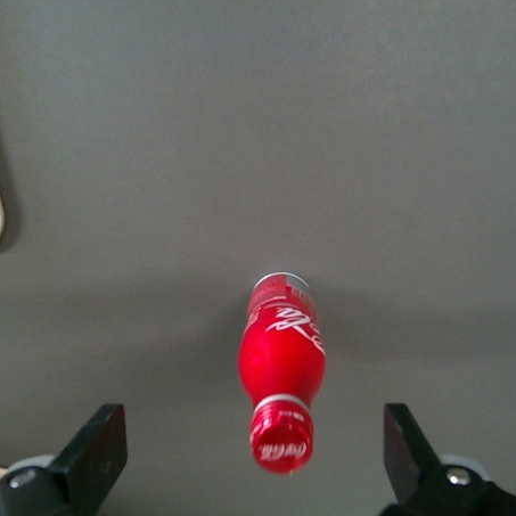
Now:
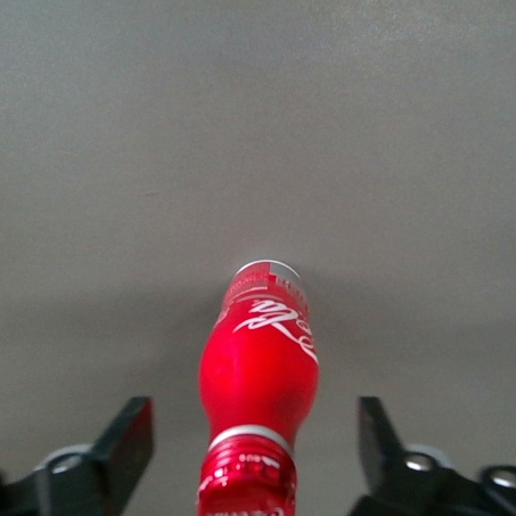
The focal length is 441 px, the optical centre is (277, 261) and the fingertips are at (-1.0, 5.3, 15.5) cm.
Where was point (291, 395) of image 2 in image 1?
[307, 376]
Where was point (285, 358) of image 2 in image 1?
[302, 351]
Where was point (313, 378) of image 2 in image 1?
[322, 365]
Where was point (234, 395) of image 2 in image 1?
[268, 376]
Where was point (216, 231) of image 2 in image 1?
[242, 247]
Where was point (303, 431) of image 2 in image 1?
[316, 401]
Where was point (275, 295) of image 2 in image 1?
[292, 303]
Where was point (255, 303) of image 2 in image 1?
[279, 310]
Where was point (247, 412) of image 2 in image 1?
[279, 386]
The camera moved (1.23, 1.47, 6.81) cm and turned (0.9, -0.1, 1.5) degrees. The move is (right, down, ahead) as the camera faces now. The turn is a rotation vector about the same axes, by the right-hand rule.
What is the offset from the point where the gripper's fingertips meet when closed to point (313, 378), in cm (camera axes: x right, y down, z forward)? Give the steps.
Same point in image 1: (322, 365)
Lens distortion: small
With the camera's turn undone = (322, 365) rotated by (-0.9, 0.1, -1.5) degrees = (326, 371)
Parallax in x = 326 − 313 = 13 px
Pixels from centre = 326 − 277 = 49 px
Depth = (focal length × move right − pixels from centre × move ahead) ÷ parallax = (441 × 1.23 − 49 × 6.81) ÷ 13 = (542.43 − 333.69) ÷ 13 = 208.74 ÷ 13 = 16.1 cm
Right of the camera = (x − centre x) × depth ÷ focal length = (313 − 277) × 16.1 ÷ 441 = 1.3 cm
Down from the camera = (y − centre y) × depth ÷ focal length = (378 − 261) × 16.1 ÷ 441 = 4.3 cm
From the fingertips = (right, down, depth) − fingertips = (1.3, 4.3, 16.1) − (-1.0, 5.3, 15.5) = (2.3, -1.0, 0.6) cm
Between the fingers? maybe
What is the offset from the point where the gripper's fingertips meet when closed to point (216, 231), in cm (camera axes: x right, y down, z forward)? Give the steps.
Same point in image 1: (242, 247)
Lens distortion: small
With the camera's turn undone = (242, 247) rotated by (-0.9, 0.1, -1.5) degrees = (243, 255)
Parallax in x = 243 − 216 = 27 px
Pixels from centre = 243 − 277 = -34 px
Depth = (focal length × move right − pixels from centre × move ahead) ÷ parallax = (441 × 1.23 − (-34) × 6.81) ÷ 27 = (542.43 − (-231.54)) ÷ 27 = 773.97 ÷ 27 = 28.7 cm
Right of the camera = (x − centre x) × depth ÷ focal length = (216 − 277) × 28.7 ÷ 441 = -4.0 cm
Down from the camera = (y − centre y) × depth ÷ focal length = (231 − 261) × 28.7 ÷ 441 = -2.0 cm
From the fingertips = (right, down, depth) − fingertips = (-4.0, -2.0, 28.7) − (-1.0, 5.3, 15.5) = (-3.0, -7.3, 13.2) cm
Between the fingers? no
